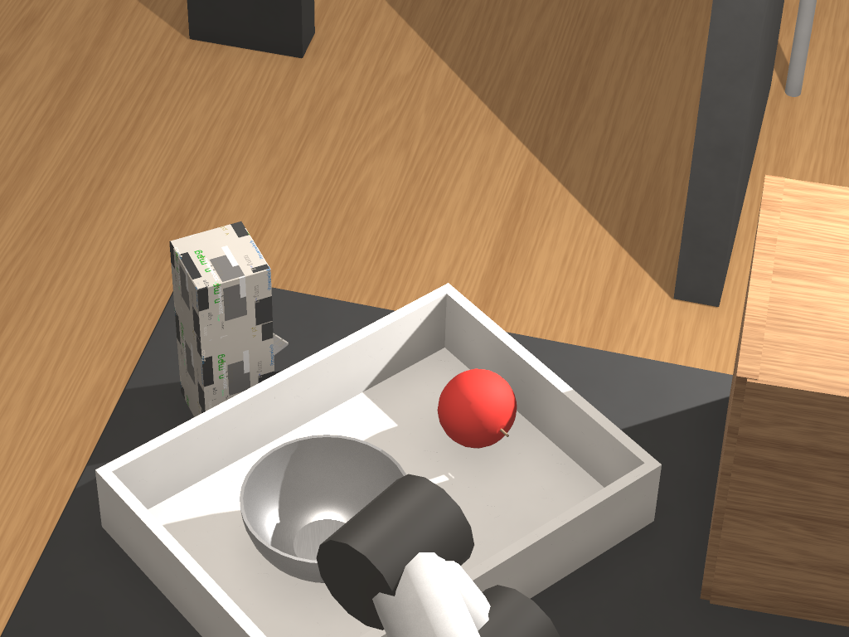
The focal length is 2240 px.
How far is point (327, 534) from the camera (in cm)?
201.0
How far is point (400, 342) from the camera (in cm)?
213.9
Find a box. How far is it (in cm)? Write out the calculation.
Position in the image: (221, 315)
Opposite edges: (217, 228), (231, 398)
Span in the image = sqrt((231 - 217)^2 + (398 - 228)^2) = 171 px
Actual span: about 16.2 cm
Depth = focal length * actual span / span in the image = 2240 * 16.2 / 171 = 212.2 cm
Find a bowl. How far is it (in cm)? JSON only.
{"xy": [310, 496], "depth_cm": 202.8}
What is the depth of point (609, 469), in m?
2.042
